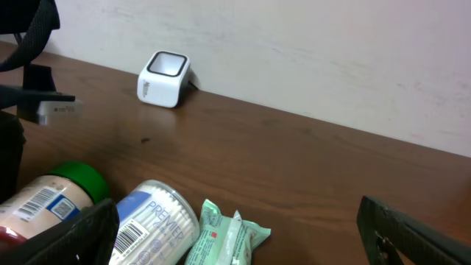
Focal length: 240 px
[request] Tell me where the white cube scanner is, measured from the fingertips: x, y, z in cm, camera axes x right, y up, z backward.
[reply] -14.4, 13.7, -39.4
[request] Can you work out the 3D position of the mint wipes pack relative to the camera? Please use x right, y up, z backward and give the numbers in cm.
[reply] -0.2, -10.5, -24.0
